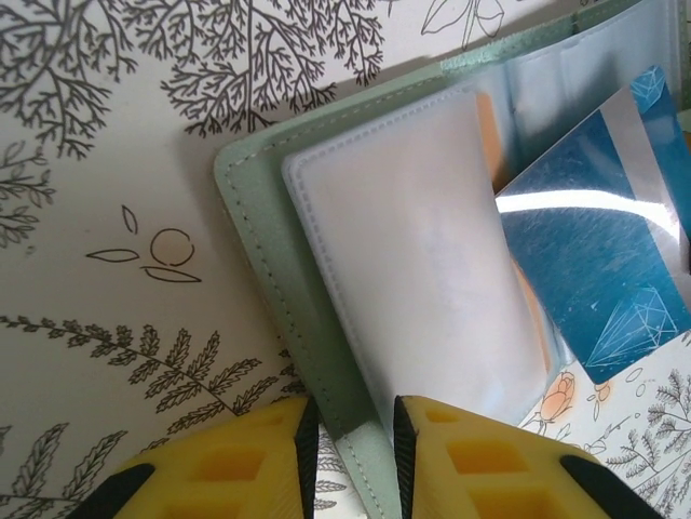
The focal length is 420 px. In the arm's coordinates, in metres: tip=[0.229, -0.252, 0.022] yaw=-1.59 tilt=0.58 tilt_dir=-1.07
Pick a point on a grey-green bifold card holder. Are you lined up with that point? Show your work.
Grey-green bifold card holder: at (584, 49)
Spot straight below the gripper: (344, 403)
Offset right in the image ≈ 0.076 m
Offset up in the image ≈ 0.086 m
Image right, in the arm's axes = (cos(yaw), sin(yaw)) = (cos(-1.59), sin(-1.59)) = (-0.019, -1.000)
Image up, in the arm's axes = (-sin(yaw), cos(yaw)) = (1.000, -0.019)
Move = offset right * image right + offset up * image up = 0.076 * (-0.019, -1.000) + 0.086 * (1.000, -0.019) = (0.085, -0.078) m
New position = tip + move = (0.229, -0.252) + (0.085, -0.078) = (0.314, -0.330) m
Length of the move = sqrt(0.085^2 + (-0.078)^2) = 0.115 m
Lined up (within 0.02 m)? 0.115 >= 0.02, so no
